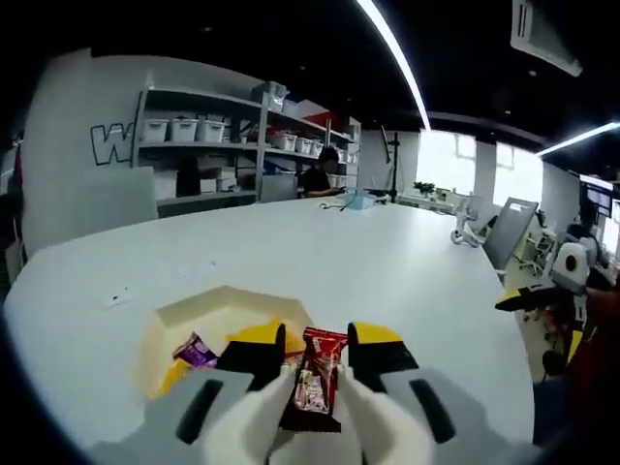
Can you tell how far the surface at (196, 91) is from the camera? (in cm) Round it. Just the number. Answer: 140
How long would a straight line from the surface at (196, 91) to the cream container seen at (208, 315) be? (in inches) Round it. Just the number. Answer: 85
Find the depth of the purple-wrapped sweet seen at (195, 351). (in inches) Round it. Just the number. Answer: 6
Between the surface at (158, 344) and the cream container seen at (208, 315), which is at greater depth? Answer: cream container seen at (208, 315)
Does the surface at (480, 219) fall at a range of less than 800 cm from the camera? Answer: Yes.
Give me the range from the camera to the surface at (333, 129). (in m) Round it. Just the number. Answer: 4.08
